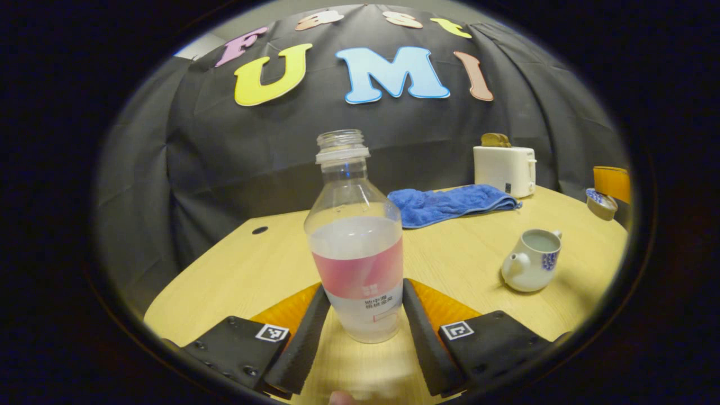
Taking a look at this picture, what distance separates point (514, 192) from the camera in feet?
1.290

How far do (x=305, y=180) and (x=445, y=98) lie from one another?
602 mm

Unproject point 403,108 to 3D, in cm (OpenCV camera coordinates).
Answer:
(14.2, -37.0, 49.9)

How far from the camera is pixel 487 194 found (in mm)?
394

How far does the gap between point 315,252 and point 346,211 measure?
0.034 metres

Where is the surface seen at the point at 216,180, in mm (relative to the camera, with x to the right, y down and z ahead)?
(-591, -125, 558)

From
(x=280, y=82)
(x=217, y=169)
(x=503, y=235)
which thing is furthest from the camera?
(x=217, y=169)

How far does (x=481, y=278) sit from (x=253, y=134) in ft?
2.465

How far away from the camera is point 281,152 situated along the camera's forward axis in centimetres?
54.2

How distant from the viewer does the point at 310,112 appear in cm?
49.6

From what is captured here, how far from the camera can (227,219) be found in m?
0.628

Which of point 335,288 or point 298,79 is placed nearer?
point 335,288

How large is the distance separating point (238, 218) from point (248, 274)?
46.5 cm

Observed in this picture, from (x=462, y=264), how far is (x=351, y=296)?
212 millimetres

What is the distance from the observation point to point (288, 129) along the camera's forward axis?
1.683ft

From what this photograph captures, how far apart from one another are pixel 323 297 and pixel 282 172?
0.554 meters

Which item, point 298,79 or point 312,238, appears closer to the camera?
point 312,238

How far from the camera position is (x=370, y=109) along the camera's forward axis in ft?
1.643

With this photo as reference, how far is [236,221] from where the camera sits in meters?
0.635

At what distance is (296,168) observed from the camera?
567mm

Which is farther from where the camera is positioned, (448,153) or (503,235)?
(448,153)

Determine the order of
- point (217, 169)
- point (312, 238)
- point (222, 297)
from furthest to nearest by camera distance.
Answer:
1. point (217, 169)
2. point (222, 297)
3. point (312, 238)

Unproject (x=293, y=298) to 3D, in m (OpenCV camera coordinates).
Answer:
(-0.049, 0.076, 0.109)
